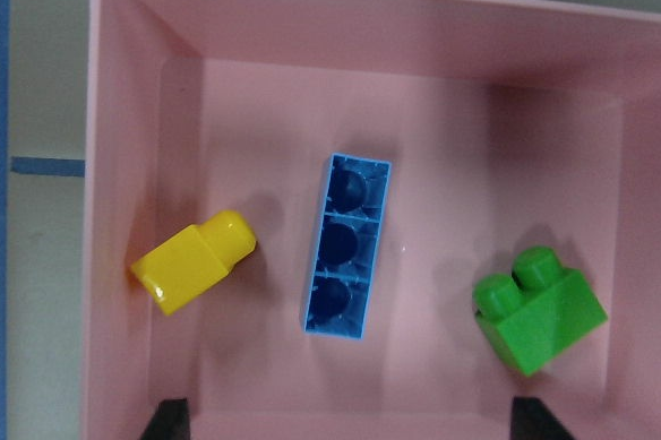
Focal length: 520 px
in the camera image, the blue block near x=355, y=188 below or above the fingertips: above
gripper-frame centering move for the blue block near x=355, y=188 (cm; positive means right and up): [1, 6]
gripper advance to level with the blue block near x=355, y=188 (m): 0.14
